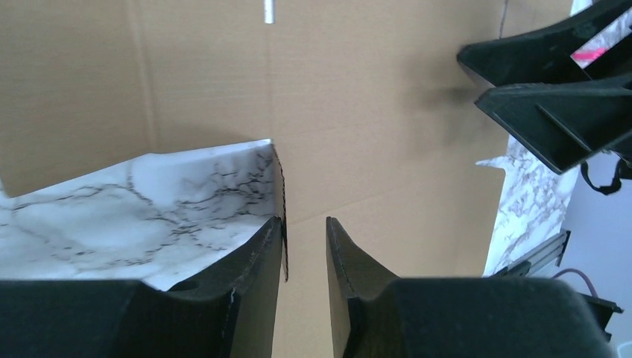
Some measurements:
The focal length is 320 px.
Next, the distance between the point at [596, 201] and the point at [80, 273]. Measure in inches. Roughly 34.0in.
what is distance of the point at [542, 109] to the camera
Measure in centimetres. Roughly 21.1cm.
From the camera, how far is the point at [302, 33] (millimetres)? About 180mm from the camera.
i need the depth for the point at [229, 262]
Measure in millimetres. Close to 91mm.
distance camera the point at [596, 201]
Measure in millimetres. The point at [596, 201] sits about 666mm away.
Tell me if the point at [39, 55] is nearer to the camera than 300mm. yes
